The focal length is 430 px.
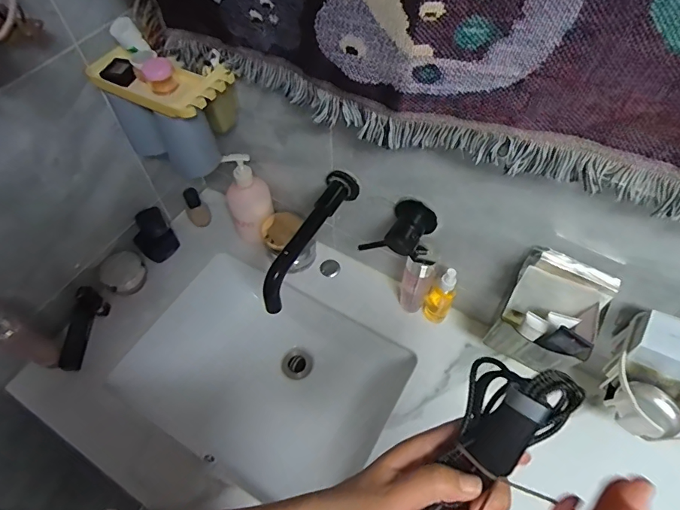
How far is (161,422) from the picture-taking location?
64.2 centimetres

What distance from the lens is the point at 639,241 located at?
454mm

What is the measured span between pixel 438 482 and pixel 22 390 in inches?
22.33

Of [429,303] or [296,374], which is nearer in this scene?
[429,303]

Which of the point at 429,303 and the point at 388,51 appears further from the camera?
the point at 429,303

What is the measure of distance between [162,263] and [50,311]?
0.529ft

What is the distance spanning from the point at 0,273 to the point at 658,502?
0.870 m

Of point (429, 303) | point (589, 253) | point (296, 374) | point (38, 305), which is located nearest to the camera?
point (589, 253)

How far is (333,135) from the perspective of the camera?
0.545 metres

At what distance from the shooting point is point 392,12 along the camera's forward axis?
1.072 ft

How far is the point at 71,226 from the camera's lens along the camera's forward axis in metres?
0.545

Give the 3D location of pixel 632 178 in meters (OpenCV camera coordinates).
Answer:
(0.243, -0.063, 0.356)

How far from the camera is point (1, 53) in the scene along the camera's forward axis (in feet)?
1.111

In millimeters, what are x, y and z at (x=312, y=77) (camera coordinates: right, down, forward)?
(-28, -178, 431)

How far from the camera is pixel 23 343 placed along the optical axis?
51.9cm

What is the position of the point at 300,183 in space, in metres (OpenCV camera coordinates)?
(-0.059, -0.107, 0.643)

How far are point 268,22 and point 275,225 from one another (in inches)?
13.76

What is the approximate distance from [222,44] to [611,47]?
35.5 cm

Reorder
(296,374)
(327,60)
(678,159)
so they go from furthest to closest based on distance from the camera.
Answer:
(296,374)
(327,60)
(678,159)

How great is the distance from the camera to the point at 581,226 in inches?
18.82

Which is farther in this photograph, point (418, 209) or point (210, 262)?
point (210, 262)

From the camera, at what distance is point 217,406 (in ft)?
2.260

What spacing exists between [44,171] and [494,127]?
46.6cm
